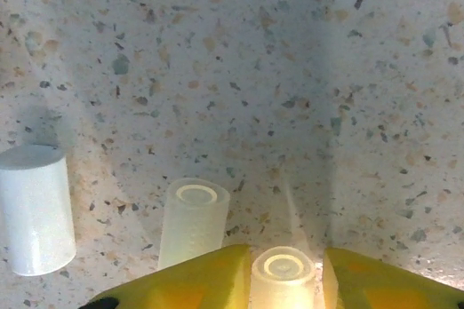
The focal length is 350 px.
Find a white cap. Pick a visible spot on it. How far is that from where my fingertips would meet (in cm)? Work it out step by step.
Where the fingertips would meet: at (285, 265), depth ≈ 9.3 cm
White cap: at (34, 209), depth ≈ 8.5 cm
Ahead = object depth − fingertip depth = 8.5 − 9.3 = -0.8 cm
Right of the fingertips ≈ -6.2 cm
Down from the fingertips ≈ -1.6 cm
Straight-line distance = √(ahead² + right² + down²) = √((-0.8)² + (-6.2)² + (-1.6)²) = 6.5 cm
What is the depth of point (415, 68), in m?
0.076
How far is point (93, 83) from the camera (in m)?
0.087
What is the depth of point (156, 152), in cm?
9.0
